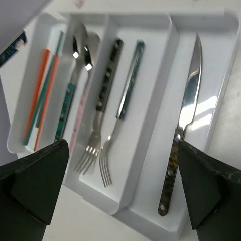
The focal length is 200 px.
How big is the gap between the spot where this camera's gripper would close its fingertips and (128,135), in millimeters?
143

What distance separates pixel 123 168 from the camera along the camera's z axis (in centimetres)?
29.2

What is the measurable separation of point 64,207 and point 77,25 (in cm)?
31.3

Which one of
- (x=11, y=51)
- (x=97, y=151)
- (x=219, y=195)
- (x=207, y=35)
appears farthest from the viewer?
(x=11, y=51)

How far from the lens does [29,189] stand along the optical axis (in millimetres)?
96

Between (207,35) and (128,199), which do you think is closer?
(207,35)

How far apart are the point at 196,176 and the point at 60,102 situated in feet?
0.977

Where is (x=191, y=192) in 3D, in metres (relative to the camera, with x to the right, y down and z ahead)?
(0.041, 0.042, 0.112)

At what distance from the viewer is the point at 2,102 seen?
494mm

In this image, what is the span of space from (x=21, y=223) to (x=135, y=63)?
0.806ft

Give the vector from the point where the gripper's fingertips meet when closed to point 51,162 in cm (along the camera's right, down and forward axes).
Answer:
(-4.3, 0.7, -3.0)

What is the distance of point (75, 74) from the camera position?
1.134 feet

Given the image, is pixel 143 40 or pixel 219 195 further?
pixel 143 40

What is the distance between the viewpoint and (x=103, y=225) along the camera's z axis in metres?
0.307

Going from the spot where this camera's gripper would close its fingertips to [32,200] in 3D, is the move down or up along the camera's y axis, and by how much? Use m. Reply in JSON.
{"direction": "down", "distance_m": 0.021}

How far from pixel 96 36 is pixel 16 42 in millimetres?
249

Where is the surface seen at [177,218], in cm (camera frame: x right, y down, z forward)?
(7.4, 12.7, 24.8)

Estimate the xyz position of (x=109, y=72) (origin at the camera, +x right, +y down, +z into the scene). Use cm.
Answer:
(-1.6, -7.5, 30.5)

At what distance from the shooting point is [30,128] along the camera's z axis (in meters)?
0.398

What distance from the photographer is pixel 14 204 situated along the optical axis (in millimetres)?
84

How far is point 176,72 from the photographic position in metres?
0.264

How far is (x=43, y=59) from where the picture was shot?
39.2 centimetres

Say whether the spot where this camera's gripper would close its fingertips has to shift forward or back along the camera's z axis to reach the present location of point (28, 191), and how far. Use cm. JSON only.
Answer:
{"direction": "back", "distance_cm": 5.5}

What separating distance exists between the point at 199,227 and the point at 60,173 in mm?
91

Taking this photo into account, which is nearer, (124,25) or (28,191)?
(28,191)

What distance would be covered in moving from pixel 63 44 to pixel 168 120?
21.4cm

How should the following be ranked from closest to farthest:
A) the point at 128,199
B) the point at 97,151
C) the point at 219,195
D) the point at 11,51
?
the point at 219,195
the point at 128,199
the point at 97,151
the point at 11,51
